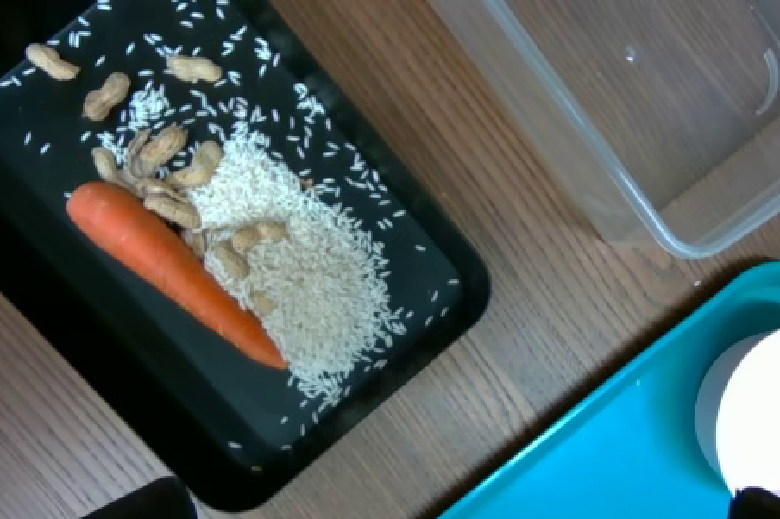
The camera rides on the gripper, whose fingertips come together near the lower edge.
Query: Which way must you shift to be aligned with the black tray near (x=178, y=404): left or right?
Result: Left, I think.
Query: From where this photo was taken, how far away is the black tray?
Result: 30.9 cm.
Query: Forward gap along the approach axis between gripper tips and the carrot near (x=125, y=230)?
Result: 19.7 cm.
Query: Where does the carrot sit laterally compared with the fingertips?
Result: 16.9 cm to the left to line up with the carrot.
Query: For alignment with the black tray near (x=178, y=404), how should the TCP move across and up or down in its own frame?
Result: The alignment correction needed for the black tray near (x=178, y=404) in the end effector's frame is 15.7 cm to the left and 11.0 cm down.
